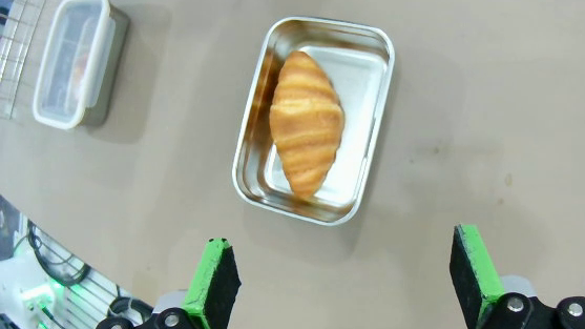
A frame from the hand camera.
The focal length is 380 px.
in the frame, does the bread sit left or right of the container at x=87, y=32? right
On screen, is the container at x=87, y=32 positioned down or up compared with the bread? up
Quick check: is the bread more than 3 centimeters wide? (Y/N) Y
